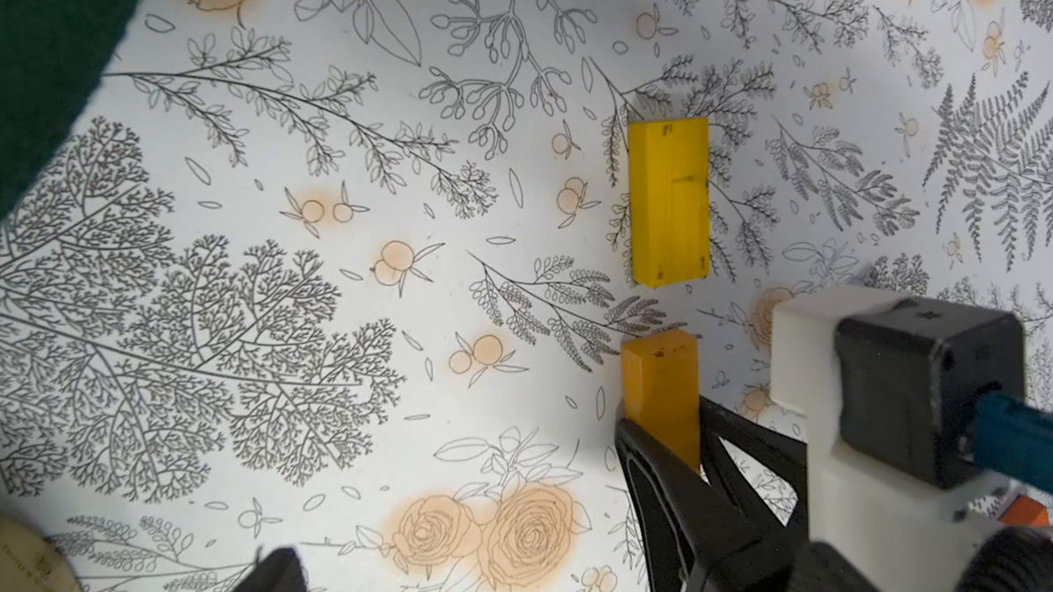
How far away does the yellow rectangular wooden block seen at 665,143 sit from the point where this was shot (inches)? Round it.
~9 in.
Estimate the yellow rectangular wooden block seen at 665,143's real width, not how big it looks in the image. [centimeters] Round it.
~3 cm.
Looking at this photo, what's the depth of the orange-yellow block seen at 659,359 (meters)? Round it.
~0.23 m.
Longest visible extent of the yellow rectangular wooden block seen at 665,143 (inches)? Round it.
~2 in.
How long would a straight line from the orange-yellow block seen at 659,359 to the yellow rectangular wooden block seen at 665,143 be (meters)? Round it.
~0.08 m.
